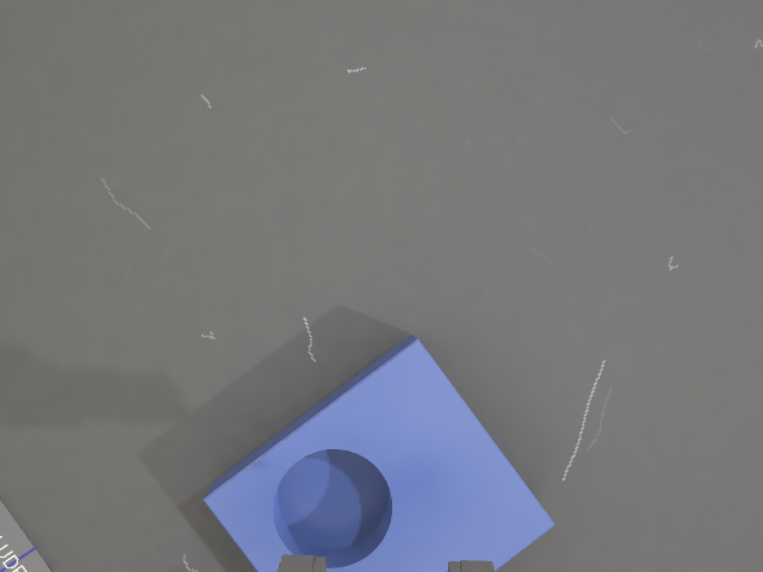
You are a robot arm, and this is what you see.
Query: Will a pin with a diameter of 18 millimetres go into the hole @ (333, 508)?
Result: Yep.
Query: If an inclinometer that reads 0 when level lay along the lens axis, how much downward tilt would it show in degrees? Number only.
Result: 86
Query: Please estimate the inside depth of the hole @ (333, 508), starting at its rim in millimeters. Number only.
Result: 12
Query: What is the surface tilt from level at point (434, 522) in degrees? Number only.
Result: 0
